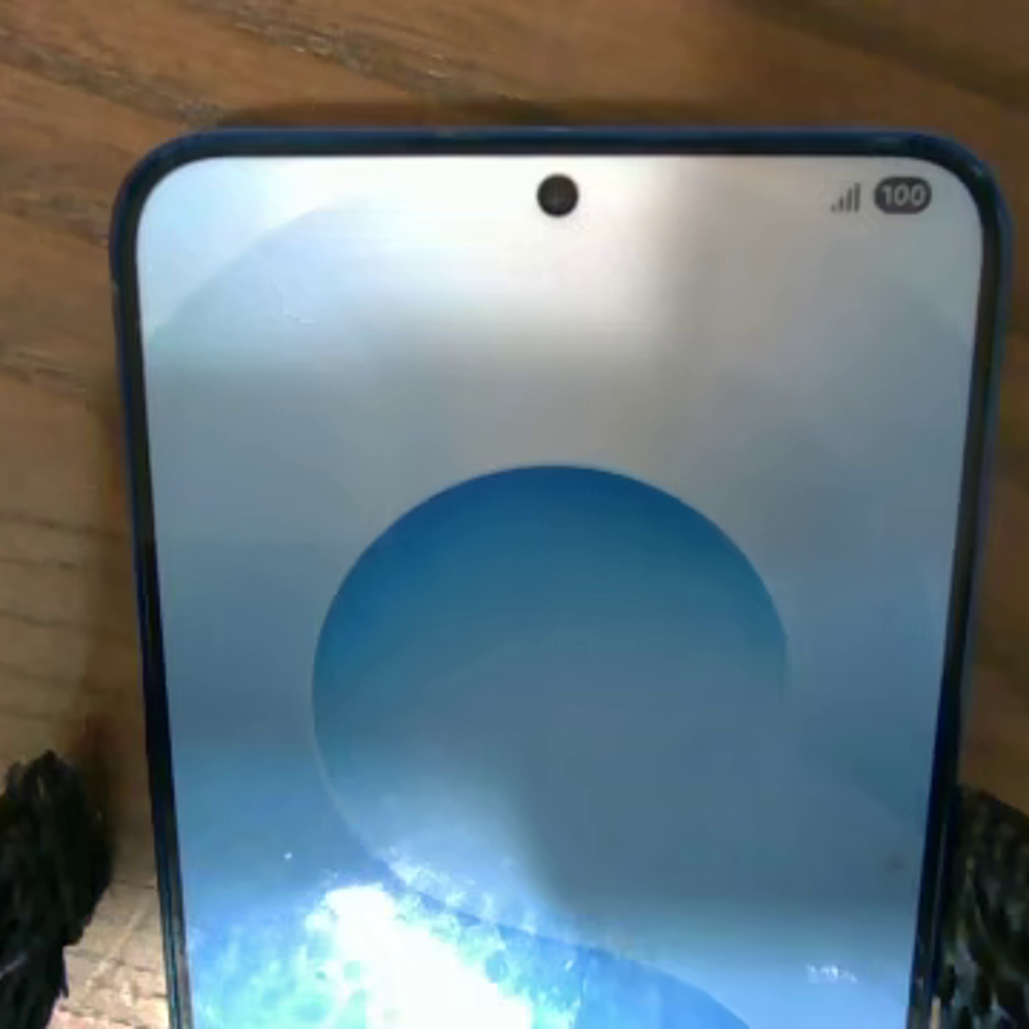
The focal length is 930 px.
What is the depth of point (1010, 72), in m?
0.083
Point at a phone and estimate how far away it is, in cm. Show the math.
Location: (558, 375)
Endpoints: (138, 578), (973, 578)
Size in pixels = 973 - 138 = 835 px
Real size: about 7.9 cm
Distance from the camera = focal length * real size / size in pixels = 930 * 7.9 / 835 = 8.8 cm
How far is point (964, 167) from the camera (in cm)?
8.2
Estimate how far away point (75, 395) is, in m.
0.088
